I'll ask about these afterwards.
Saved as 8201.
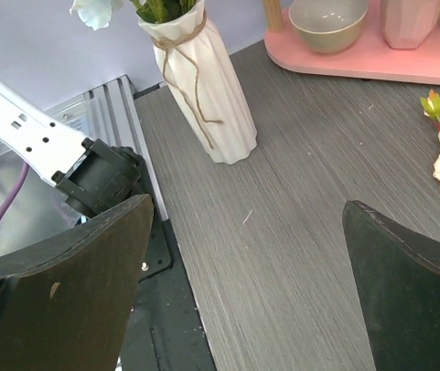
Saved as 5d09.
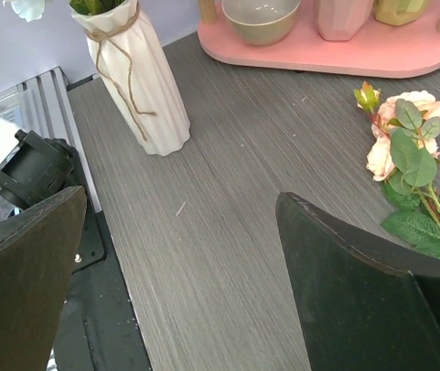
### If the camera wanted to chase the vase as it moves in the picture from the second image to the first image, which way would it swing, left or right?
right

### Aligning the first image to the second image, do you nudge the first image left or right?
left

